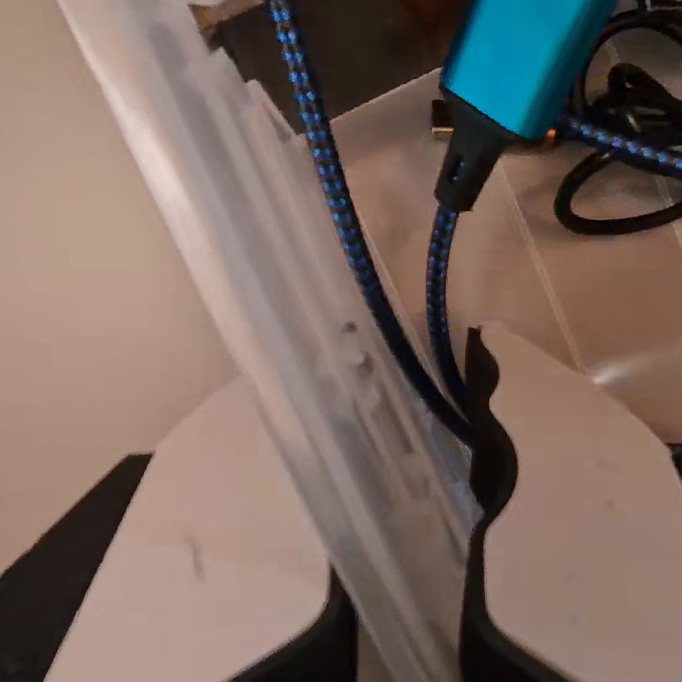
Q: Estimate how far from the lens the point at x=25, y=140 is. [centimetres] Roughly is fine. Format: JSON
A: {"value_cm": 17}
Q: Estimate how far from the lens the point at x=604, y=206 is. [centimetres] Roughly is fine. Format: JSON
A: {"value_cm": 17}
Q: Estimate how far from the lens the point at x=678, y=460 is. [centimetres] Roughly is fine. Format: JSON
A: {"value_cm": 9}
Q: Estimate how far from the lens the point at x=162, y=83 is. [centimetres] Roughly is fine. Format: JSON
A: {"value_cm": 7}
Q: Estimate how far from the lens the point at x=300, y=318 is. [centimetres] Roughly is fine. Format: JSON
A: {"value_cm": 8}
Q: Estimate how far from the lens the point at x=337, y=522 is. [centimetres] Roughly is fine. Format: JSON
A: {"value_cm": 8}
